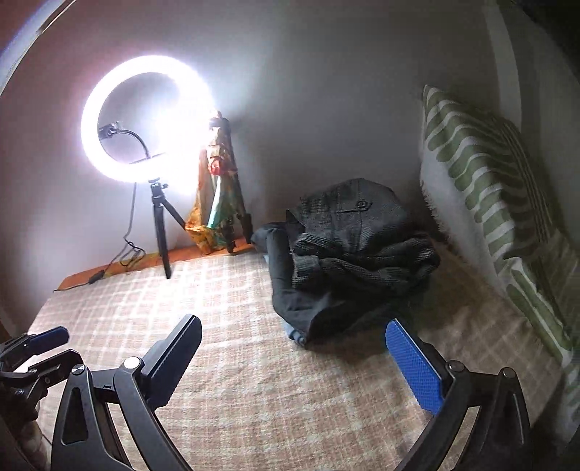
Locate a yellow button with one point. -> I can't answer that: there isn't a yellow button in the photo.
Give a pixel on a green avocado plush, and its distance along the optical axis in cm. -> I can't tell, because I don't see any green avocado plush.
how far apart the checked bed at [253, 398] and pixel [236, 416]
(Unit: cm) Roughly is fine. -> approx. 3 cm
